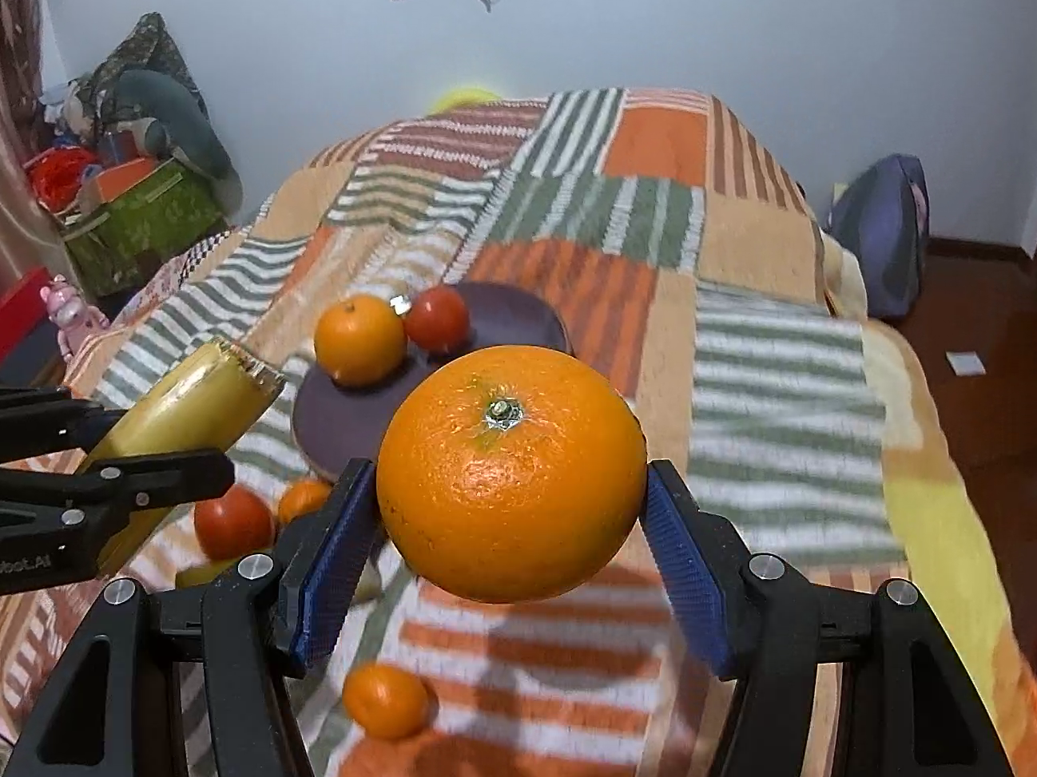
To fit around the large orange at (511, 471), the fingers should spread 6 centimetres.
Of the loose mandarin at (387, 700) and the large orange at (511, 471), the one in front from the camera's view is the large orange.
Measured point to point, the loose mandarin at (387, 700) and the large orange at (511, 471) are 14 centimetres apart.
